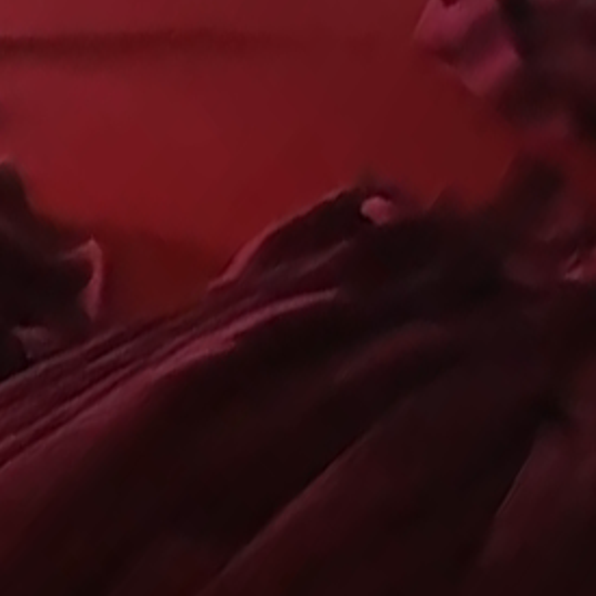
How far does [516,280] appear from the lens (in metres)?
0.750

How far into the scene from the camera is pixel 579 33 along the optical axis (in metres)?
1.159

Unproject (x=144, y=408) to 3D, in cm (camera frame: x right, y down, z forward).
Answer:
(-6.1, 4.4, 55.6)

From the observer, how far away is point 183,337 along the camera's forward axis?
605 millimetres

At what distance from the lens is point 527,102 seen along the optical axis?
1087 millimetres

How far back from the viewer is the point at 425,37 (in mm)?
1199

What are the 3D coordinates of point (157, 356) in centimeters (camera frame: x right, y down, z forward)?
(-5.9, 2.5, 59.1)

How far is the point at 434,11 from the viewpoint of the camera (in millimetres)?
1239

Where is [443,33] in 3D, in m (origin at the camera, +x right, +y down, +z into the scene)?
(0.120, -0.217, 1.172)

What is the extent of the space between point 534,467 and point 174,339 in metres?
0.196

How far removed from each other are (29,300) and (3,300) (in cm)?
1.3

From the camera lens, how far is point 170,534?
515mm

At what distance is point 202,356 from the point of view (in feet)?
1.912

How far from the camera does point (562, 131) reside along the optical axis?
1068mm
